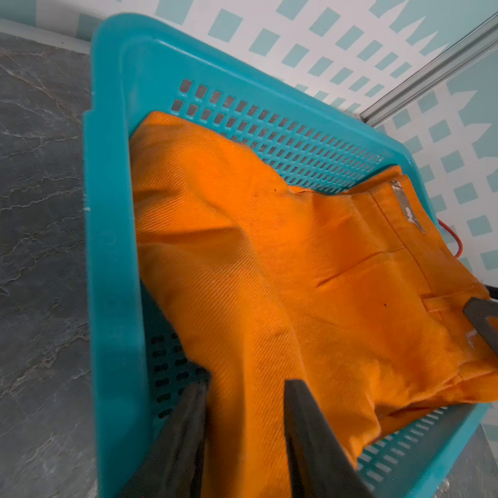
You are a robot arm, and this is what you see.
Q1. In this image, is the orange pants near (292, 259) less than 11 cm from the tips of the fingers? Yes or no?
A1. No.

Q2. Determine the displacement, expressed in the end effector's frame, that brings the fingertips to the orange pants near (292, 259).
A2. 5.0 cm to the right; 4.6 cm down; 16.9 cm forward.

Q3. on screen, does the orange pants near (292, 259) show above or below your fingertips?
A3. Above.

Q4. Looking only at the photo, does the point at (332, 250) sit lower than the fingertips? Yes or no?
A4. No.

